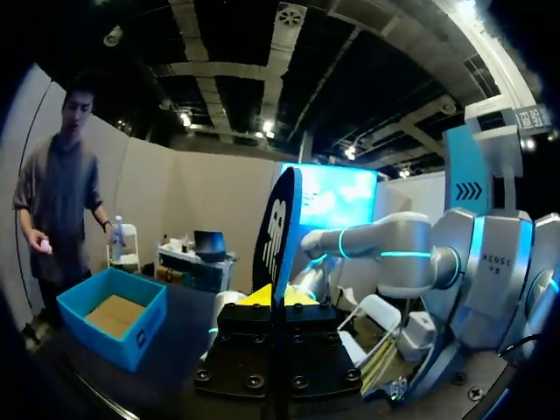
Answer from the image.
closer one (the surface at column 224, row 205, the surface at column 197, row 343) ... surface at column 197, row 343
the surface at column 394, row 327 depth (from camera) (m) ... 0.84
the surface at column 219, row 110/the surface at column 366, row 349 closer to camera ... surface at column 366, row 349
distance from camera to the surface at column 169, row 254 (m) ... 1.54
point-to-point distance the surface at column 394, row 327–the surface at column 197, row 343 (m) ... 1.11
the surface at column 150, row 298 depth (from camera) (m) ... 0.57
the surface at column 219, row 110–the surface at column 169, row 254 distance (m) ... 5.20
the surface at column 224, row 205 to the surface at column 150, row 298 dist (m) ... 1.76
